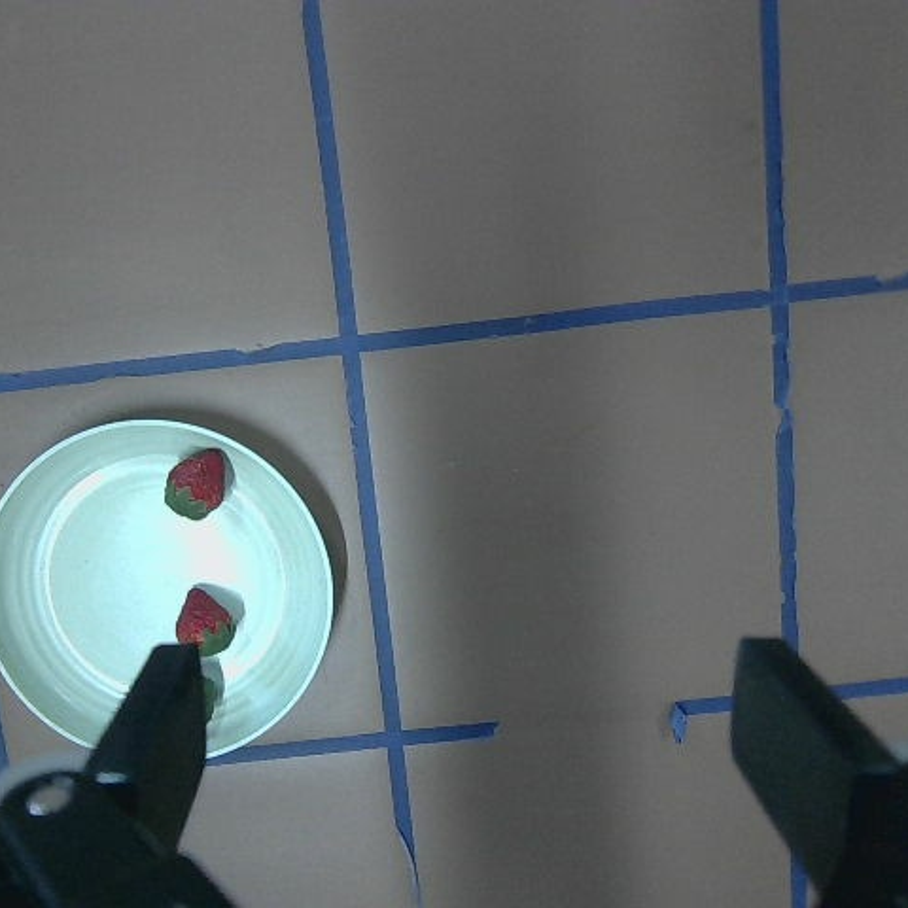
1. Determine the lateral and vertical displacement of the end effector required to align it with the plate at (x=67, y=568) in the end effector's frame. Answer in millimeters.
210 to the left, 99 down
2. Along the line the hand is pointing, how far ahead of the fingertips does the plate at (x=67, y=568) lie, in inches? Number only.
12.9
